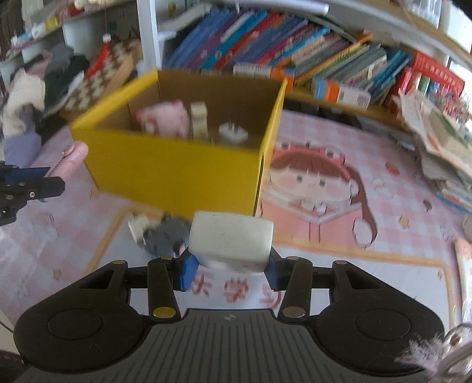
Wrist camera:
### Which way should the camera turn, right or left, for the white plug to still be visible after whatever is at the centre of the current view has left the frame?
left

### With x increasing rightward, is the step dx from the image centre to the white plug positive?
no

